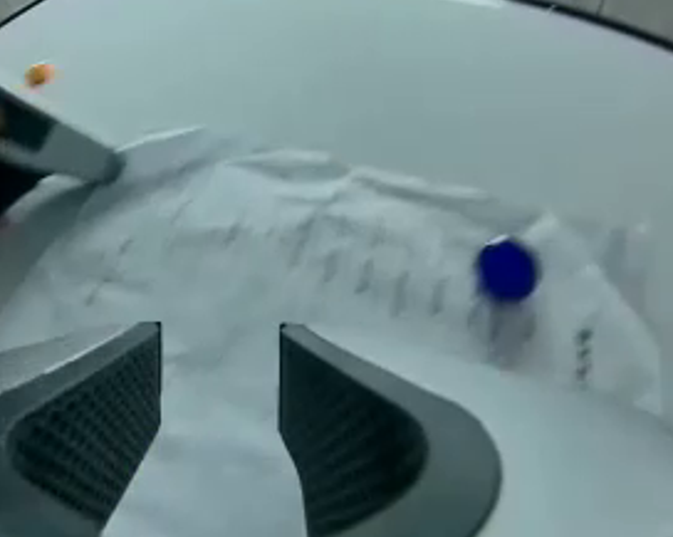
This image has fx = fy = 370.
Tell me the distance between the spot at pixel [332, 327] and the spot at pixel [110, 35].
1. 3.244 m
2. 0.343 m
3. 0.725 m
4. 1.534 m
2. 0.343 m
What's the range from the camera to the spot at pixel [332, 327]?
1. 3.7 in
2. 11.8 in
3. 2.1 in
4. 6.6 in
4. 6.6 in
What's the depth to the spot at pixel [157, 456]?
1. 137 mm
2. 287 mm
1. 137 mm
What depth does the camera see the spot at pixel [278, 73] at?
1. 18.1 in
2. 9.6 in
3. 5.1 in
2. 9.6 in
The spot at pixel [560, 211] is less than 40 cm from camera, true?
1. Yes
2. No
1. Yes
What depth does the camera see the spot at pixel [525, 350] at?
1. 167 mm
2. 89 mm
1. 167 mm
